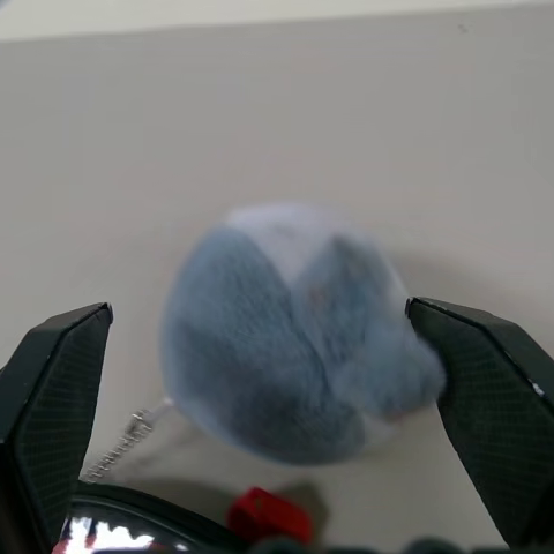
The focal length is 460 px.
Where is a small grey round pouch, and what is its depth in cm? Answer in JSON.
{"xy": [291, 336], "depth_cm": 9.4}
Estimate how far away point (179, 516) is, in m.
0.13
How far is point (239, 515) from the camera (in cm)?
13.0
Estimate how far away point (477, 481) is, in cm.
8.0
